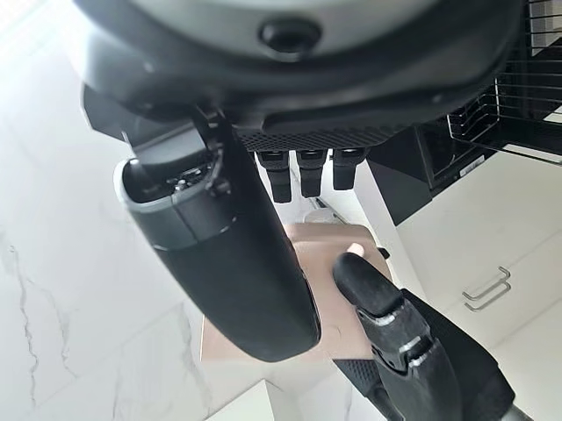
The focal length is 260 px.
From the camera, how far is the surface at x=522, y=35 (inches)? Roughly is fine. 16
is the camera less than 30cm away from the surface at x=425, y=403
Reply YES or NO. YES.
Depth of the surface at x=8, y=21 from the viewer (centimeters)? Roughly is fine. 57
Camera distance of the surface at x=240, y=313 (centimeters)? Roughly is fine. 7
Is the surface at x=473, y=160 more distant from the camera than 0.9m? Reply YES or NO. NO.
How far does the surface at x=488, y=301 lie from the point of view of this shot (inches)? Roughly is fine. 28
